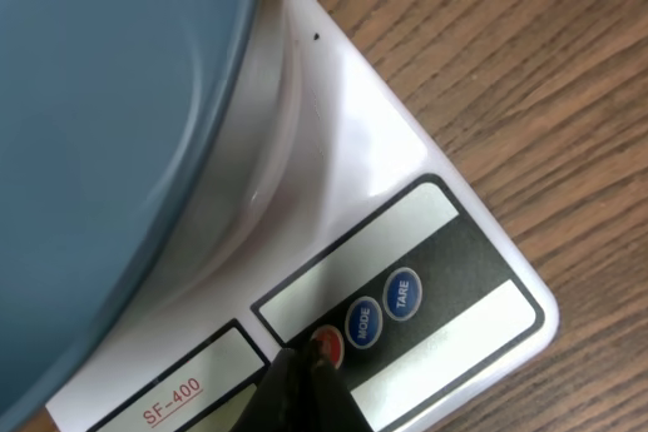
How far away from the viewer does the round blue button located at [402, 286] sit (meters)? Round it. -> 0.12 m.
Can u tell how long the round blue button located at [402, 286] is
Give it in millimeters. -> 15 mm.
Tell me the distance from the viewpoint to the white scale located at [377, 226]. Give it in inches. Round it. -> 5 in.
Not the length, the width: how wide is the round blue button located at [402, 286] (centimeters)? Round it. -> 1 cm.
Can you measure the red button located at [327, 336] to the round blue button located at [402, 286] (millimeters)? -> 27 mm.
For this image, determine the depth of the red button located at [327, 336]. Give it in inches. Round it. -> 5 in.
